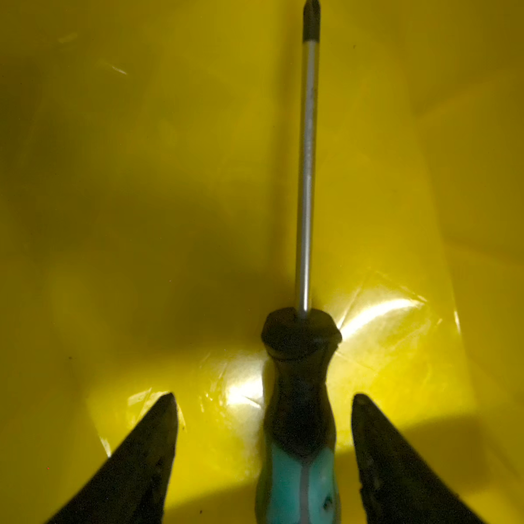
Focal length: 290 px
- How far are the tips of the gripper jaws from the glossy yellow bin at (35, 227)? Use a full sentence.
- The glossy yellow bin at (35, 227) lies roughly 0.112 m from the fingertips.
